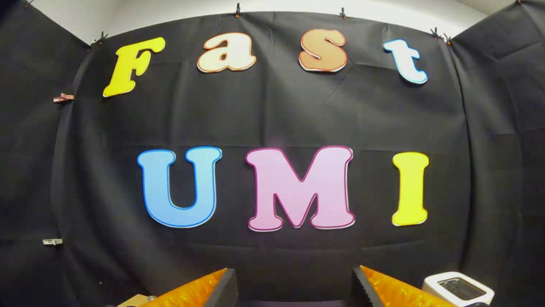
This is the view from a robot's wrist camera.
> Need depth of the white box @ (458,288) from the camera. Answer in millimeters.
361
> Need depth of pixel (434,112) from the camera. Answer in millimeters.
828
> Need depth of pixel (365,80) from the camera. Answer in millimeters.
857
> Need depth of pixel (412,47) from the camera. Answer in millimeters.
907
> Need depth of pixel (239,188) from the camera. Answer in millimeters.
774
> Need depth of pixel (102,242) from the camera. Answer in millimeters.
701
